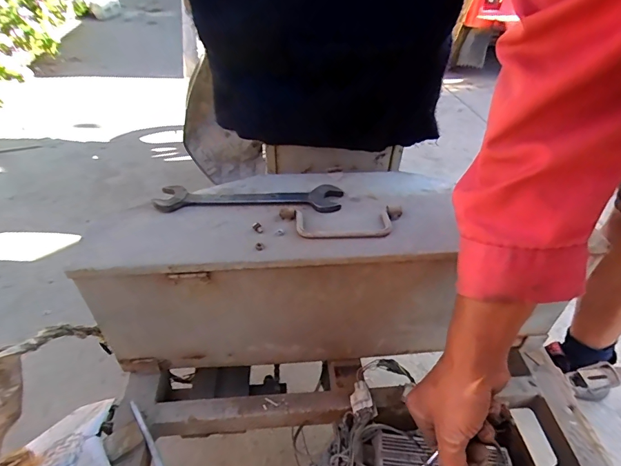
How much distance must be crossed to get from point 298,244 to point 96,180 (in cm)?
90.5

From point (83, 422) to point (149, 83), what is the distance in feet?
3.700

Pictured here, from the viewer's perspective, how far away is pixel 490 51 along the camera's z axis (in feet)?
6.164

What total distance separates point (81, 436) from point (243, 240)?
0.284m

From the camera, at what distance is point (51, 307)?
0.839 m

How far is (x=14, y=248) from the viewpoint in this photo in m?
0.926

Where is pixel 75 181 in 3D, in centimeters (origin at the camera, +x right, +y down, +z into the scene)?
(-64.6, -14.1, 105.9)

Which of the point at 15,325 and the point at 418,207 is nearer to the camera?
the point at 418,207

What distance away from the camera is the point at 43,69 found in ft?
3.414

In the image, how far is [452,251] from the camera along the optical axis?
0.398m

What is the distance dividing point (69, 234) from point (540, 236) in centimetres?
104.5

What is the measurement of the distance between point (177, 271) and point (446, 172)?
129.1cm

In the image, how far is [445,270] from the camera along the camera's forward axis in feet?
1.352

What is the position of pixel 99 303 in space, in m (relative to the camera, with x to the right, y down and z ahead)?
(-0.217, 0.073, 0.396)

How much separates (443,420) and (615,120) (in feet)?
0.894

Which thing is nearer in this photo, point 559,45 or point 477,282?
point 559,45

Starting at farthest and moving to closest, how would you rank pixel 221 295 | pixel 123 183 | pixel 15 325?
1. pixel 123 183
2. pixel 15 325
3. pixel 221 295

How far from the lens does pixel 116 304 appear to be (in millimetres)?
400

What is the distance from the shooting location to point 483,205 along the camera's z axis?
1.039ft

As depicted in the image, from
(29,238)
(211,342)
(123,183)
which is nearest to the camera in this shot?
(211,342)

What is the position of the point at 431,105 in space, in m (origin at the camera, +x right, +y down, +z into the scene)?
(0.159, -0.168, 0.507)

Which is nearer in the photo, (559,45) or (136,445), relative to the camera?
(559,45)

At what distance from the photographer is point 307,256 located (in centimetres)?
39.1
